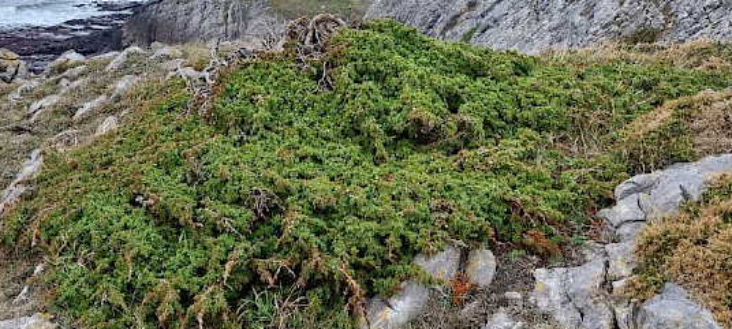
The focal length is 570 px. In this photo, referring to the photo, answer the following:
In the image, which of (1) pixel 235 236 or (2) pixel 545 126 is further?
(2) pixel 545 126

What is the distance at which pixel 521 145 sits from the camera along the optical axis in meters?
7.40

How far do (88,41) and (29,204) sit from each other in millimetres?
49774

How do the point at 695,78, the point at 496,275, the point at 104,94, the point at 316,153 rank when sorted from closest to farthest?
the point at 496,275, the point at 316,153, the point at 695,78, the point at 104,94

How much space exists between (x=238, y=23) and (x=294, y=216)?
186 feet

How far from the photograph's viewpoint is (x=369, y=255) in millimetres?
5768

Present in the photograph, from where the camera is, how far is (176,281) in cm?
569

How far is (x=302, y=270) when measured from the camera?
5.71 metres

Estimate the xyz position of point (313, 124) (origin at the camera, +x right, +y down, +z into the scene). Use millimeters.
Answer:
(-719, -544, 7892)

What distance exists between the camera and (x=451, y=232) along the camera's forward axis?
19.8 feet

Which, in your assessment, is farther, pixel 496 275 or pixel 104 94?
pixel 104 94

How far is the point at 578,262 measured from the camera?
585cm

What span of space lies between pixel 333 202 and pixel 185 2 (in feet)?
204

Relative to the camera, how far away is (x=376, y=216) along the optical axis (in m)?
6.13

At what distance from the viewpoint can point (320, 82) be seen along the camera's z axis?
856cm

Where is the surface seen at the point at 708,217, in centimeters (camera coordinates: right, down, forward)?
(329, 51, 546)

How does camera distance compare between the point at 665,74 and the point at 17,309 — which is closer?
the point at 17,309

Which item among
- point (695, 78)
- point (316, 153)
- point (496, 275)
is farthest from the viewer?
point (695, 78)

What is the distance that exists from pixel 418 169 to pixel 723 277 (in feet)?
10.9

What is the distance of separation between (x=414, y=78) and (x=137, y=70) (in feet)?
33.6

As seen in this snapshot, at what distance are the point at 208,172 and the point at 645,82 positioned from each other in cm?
677

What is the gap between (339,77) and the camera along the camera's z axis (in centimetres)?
833

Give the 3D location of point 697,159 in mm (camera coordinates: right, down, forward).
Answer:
(3930, -65, 6749)
